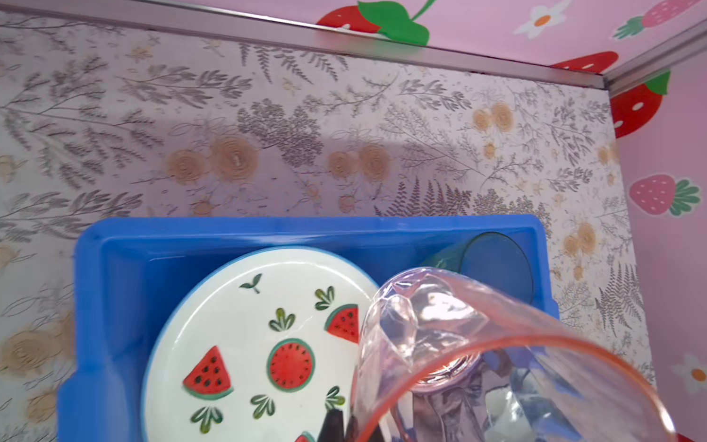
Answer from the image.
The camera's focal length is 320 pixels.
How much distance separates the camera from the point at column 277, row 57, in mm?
335
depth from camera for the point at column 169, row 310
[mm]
256
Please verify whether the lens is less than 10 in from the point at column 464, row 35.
nope
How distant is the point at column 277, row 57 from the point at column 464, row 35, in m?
0.253
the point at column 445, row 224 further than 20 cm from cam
yep
